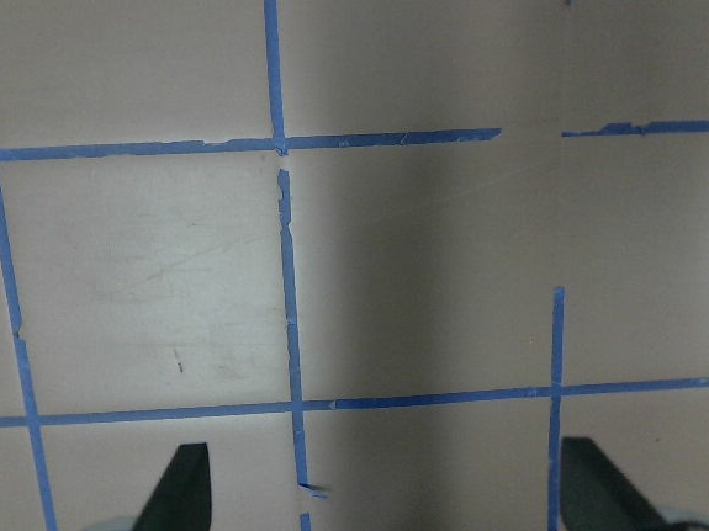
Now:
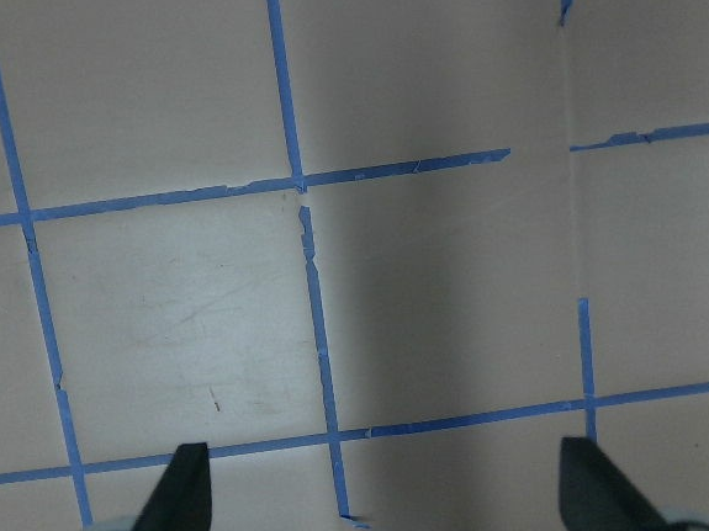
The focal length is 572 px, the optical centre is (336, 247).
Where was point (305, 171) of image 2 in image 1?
[287, 133]
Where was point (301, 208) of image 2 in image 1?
[280, 172]
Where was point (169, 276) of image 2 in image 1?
[138, 231]
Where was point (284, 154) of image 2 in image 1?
[266, 114]
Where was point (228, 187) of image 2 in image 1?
[206, 143]
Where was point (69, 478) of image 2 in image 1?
[25, 428]
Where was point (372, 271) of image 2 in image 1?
[350, 243]
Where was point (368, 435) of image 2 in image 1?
[332, 407]
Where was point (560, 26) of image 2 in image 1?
[566, 5]
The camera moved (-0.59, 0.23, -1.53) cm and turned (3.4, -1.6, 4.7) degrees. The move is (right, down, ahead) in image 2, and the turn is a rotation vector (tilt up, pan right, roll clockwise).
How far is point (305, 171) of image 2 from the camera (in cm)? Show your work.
In image 1: (287, 133)
Lens distortion: small
With the camera's turn undone = (287, 133) rotated by (-3.4, 1.6, -4.7) degrees = (296, 172)
Shift in x = 296 - 305 = -9 px, too small to triangulate
Depth ~ 50.1 cm
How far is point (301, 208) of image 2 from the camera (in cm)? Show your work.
In image 1: (280, 172)
Lens distortion: small
With the camera's turn undone = (280, 172) rotated by (-3.4, 1.6, -4.7) degrees = (292, 211)
Shift in x = 292 - 301 = -9 px, too small to triangulate
Depth ~ 50.6 cm
